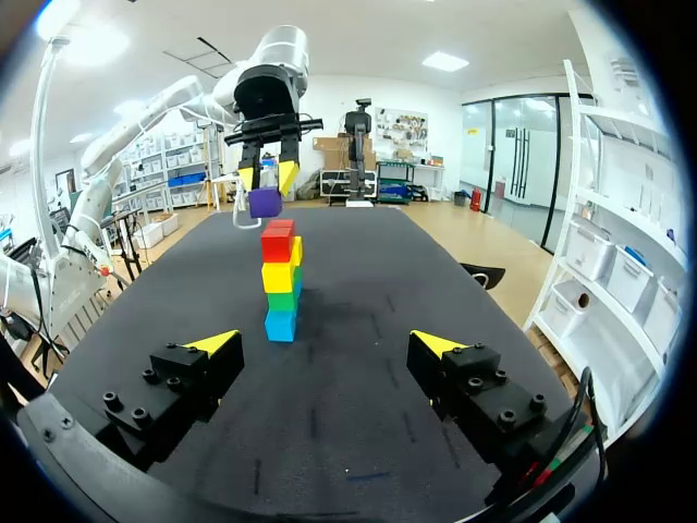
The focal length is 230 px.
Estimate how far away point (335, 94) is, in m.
3.701
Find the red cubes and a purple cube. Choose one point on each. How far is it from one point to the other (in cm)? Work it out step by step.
Red cubes: pixel (278, 241), depth ≈ 23.6 cm
Purple cube: pixel (264, 201), depth ≈ 23.2 cm
Offset across the image ≈ 4.6 cm
Depth offset = 23.6 − 23.2 = 0.4 cm
Distance = √(offset across the image² + depth offset²) = √(4.6² + 0.4²) = 4.6 cm
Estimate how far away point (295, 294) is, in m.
0.287
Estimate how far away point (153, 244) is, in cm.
230.6
